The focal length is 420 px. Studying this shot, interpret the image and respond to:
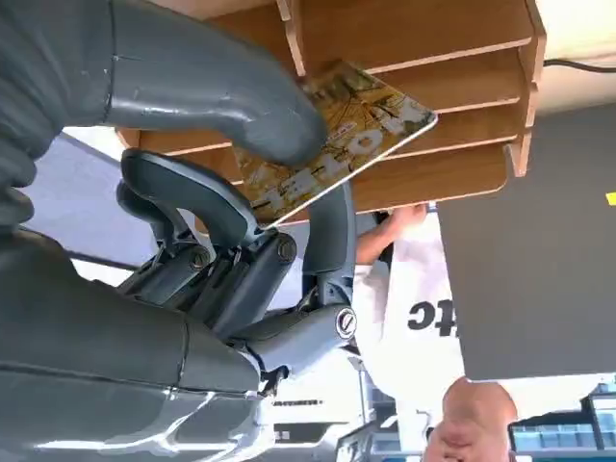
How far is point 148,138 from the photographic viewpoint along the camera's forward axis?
0.775 feet

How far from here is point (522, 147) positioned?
21.3 centimetres

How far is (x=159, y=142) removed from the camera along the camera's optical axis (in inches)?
9.15

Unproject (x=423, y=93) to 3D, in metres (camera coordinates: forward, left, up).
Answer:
(0.197, -0.055, 0.065)

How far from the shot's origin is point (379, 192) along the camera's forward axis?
9.43 inches

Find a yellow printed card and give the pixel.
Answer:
(344, 145)

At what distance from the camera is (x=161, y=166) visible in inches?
5.51

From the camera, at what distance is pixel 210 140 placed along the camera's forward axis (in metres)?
0.219

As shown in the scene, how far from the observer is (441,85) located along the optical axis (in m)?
0.196

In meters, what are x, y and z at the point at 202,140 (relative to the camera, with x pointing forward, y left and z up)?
(0.221, 0.055, 0.048)

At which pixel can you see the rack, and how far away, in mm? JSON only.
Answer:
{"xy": [410, 57], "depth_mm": 180}

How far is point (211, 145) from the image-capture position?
21.7 centimetres
